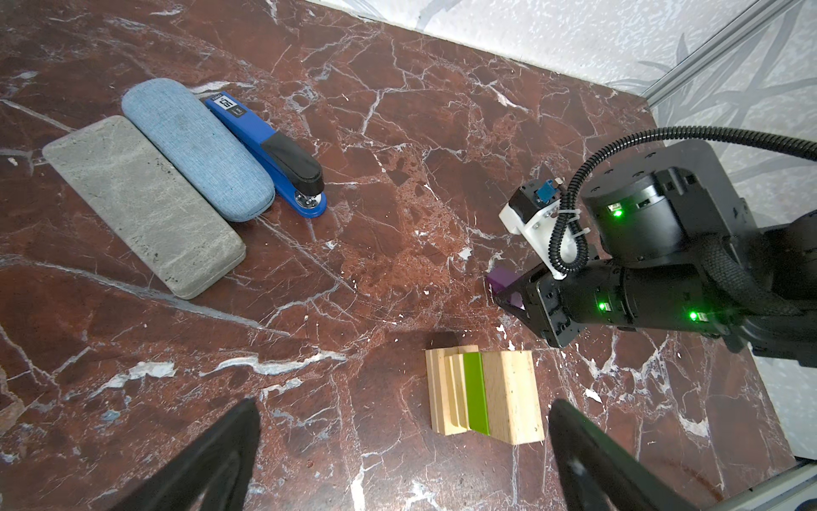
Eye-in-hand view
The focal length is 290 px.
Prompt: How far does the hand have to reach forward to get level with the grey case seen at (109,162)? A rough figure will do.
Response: 0.20 meters

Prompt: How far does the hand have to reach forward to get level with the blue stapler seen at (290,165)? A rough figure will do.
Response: 0.22 meters

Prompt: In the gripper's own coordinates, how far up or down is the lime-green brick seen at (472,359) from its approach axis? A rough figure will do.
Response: 0.11 meters down

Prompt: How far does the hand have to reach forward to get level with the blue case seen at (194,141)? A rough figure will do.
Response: 0.23 meters

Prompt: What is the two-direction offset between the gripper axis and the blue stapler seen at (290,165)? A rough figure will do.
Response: 0.11 meters to the left / 0.04 meters up

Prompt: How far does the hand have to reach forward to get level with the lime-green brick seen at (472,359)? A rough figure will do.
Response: 0.13 meters

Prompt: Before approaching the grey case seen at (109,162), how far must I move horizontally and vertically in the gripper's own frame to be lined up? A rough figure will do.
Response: 0.26 meters to the left / 0.04 meters up

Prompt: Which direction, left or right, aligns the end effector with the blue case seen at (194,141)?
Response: left

